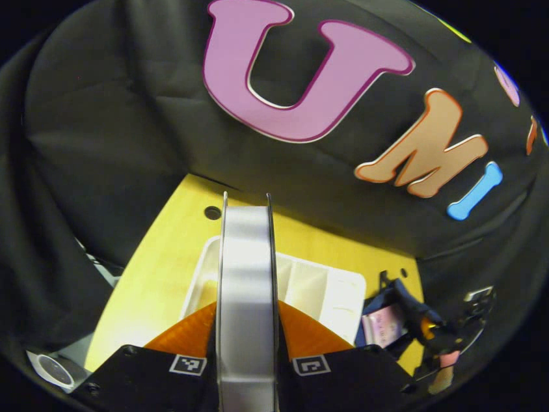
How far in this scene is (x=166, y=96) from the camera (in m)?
0.348

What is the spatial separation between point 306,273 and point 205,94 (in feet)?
1.555

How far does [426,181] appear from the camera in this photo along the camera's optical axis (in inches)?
17.85

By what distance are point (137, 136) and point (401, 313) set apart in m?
1.004

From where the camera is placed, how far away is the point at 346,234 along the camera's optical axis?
752 millimetres

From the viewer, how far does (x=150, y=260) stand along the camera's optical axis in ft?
1.354

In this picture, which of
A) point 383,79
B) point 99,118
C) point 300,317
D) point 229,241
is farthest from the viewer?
point 99,118

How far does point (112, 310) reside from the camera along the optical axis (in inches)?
11.23

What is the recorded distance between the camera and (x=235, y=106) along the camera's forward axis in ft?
1.194

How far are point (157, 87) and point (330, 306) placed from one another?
2.039 ft

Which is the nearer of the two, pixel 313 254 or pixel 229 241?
pixel 229 241

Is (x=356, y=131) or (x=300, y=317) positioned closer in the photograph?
(x=300, y=317)

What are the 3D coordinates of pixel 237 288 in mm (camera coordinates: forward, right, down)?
(120, -22, 59)

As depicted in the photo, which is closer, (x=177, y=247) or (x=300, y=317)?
(x=300, y=317)

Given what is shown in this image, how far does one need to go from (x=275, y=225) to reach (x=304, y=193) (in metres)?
0.158

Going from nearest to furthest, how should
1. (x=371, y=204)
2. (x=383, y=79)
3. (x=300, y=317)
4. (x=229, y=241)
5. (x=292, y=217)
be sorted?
(x=300, y=317)
(x=229, y=241)
(x=383, y=79)
(x=371, y=204)
(x=292, y=217)

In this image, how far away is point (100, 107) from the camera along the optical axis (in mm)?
297

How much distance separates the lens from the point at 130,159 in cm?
45.7

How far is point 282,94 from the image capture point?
324mm

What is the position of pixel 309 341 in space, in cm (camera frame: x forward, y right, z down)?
(8.4, 2.1, 7.7)

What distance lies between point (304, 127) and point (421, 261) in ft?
3.379

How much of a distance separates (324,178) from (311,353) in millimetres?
472

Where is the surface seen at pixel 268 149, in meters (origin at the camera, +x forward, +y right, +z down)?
(0.454, -0.012, -0.145)
